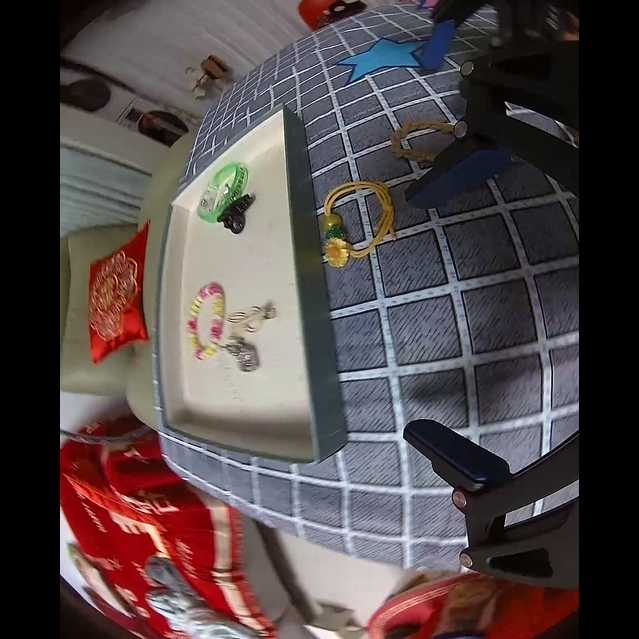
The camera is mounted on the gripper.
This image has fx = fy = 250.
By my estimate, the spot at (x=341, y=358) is 6 inches from the camera.
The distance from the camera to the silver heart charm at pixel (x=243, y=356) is 7 inches.
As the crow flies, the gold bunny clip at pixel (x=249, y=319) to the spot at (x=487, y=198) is 7 inches.
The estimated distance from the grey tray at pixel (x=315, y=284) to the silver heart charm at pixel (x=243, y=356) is 3 inches.
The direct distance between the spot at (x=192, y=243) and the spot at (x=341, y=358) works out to 10 inches.
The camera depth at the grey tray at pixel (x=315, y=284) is 6 inches.
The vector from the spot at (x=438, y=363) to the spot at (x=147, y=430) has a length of 31 inches.
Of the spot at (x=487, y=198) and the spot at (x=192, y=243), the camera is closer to the spot at (x=487, y=198).
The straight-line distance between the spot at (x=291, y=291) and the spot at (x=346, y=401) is 3 inches.
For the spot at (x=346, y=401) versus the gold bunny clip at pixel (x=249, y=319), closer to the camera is the spot at (x=346, y=401).
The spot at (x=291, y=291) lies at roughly 7 inches from the camera.
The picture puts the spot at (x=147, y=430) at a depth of 22 inches.
